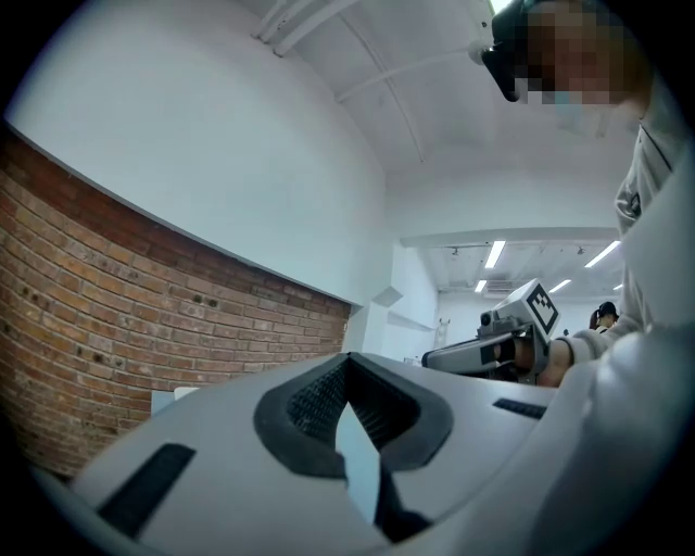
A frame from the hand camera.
Prompt: Let me know the depth of pixel (x=368, y=363).
A: 6.1 cm
B: 9.0 cm
Response: B

Prompt: Please give distance of pixel (x=210, y=272) from pixel (x=368, y=363).
A: 117.1 cm
B: 81.3 cm
Response: B

Prompt: Is the distance from the camera to pixel (x=210, y=272) smaller than the distance from the camera to pixel (x=354, y=253)?
A: No
B: Yes
Response: B

Prompt: Please compute the straight-line distance between pixel (x=294, y=176) and pixel (x=354, y=253).
A: 133.4 cm
B: 71.5 cm
C: 248.9 cm
D: 38.3 cm
Response: B

Prompt: I'd like to know which is nearer the camera: pixel (x=282, y=266) or pixel (x=364, y=349).
A: pixel (x=282, y=266)
B: pixel (x=364, y=349)
Response: A

Prompt: Which of pixel (x=475, y=319) or pixel (x=294, y=176) is the shorter distance from the camera?
A: pixel (x=294, y=176)
B: pixel (x=475, y=319)
Response: A

Prompt: Estimate the real-world distance between pixel (x=475, y=319) and pixel (x=364, y=349).
A: 590.4 cm
B: 102.8 cm
C: 184.1 cm
D: 329.7 cm
Response: A

